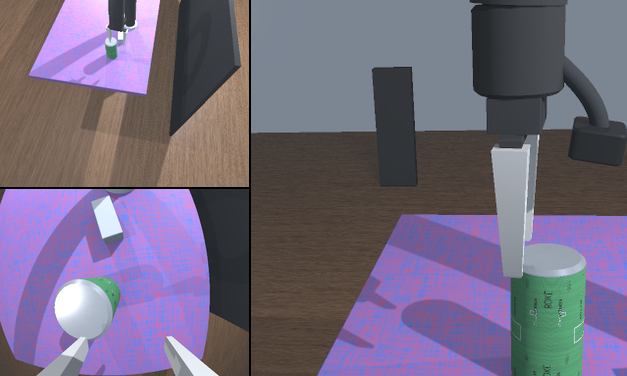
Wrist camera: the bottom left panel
How far should I advance the hand so its fingertips are level with the block?
The block is 10.2 cm ahead.
Estimate depth: the can.
10.6 cm.
The can: left or right of the hand?
Left.
Find the left/right offset of the block relative to the tips of the gripper.
Roughly 3.0 cm to the left.
gripper cam: up or down to line up with the can?
Nudge it up.
